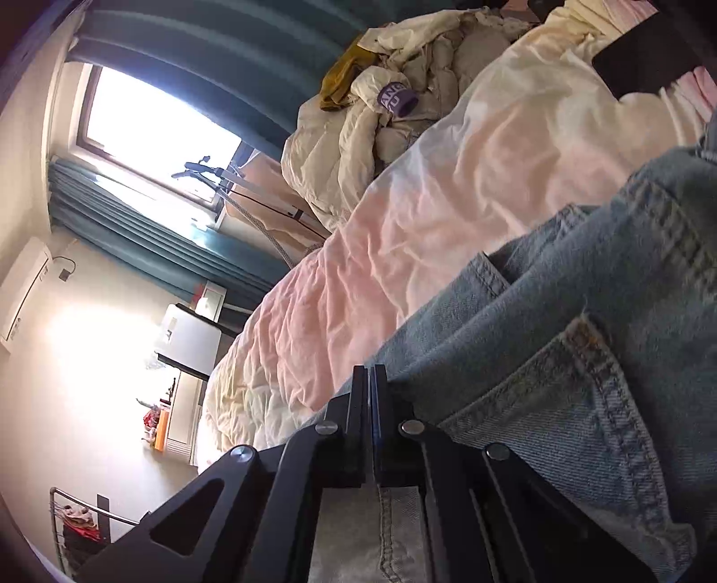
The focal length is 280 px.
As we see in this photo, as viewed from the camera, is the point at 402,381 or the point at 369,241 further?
the point at 369,241

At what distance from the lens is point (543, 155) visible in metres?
0.149

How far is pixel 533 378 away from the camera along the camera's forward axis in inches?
3.42

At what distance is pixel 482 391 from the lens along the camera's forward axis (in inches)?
3.93

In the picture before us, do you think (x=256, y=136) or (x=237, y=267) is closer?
(x=256, y=136)

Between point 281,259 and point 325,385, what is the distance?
1.524m

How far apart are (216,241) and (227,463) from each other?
1.708 metres

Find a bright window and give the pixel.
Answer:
[153, 130]

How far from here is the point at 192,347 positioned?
1.167 metres

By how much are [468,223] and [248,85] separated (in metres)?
1.202

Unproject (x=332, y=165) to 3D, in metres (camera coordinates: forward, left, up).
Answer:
(0.762, 0.098, 0.414)

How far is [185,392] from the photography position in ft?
3.852

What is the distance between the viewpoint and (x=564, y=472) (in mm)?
67

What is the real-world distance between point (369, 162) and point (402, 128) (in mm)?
130

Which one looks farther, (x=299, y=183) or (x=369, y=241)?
(x=299, y=183)

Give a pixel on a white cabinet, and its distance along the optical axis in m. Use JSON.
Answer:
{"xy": [188, 341], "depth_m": 1.163}

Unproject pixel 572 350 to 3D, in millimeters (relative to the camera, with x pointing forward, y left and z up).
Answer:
(77, -76, -18)

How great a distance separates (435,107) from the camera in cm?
53.1

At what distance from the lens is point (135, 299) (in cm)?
146.6
